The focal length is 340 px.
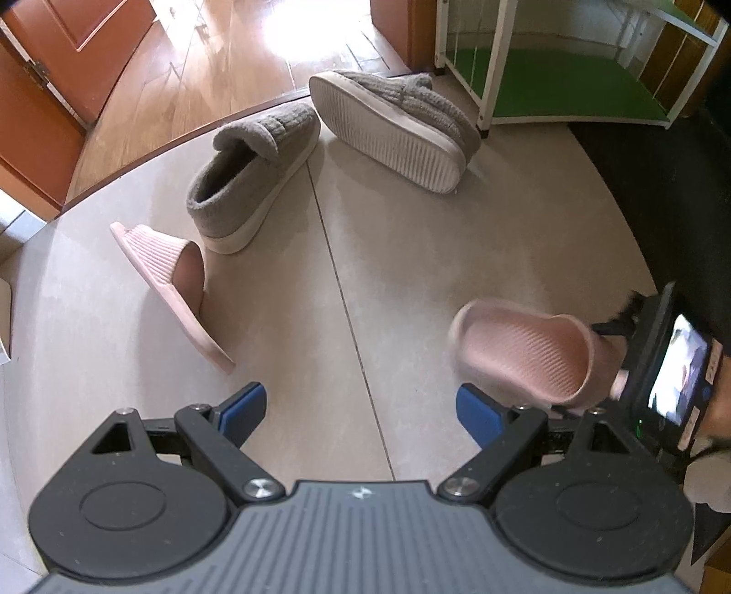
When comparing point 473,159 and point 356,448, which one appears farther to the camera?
point 473,159

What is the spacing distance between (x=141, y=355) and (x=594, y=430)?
1.555 feet

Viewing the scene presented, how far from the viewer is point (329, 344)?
37.4 cm

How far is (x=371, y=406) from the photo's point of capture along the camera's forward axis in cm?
35.5

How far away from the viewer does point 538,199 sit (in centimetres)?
40.0

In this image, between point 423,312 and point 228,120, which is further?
point 228,120

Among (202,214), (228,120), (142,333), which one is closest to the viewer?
(202,214)

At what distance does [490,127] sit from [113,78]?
3.158 feet

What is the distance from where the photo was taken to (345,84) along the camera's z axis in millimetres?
350

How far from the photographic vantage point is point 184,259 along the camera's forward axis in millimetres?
352

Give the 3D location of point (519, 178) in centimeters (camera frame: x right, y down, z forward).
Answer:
(20.8, -19.7, 41.0)

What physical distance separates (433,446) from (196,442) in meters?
0.301

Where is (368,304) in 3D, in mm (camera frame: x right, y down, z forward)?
(3, -21, 381)

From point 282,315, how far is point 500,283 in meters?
0.250

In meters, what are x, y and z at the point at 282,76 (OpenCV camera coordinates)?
(-0.151, -0.448, 0.504)

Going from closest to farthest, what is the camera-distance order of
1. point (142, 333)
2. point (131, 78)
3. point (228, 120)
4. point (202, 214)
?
point (202, 214)
point (142, 333)
point (228, 120)
point (131, 78)

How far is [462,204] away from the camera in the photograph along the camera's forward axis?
404mm

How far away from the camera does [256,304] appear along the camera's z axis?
15.44 inches

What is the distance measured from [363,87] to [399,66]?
232mm

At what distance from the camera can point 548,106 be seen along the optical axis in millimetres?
397

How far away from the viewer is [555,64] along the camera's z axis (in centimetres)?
42.6

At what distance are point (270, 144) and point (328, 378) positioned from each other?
10.32 inches

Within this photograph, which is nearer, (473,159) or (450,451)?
(450,451)
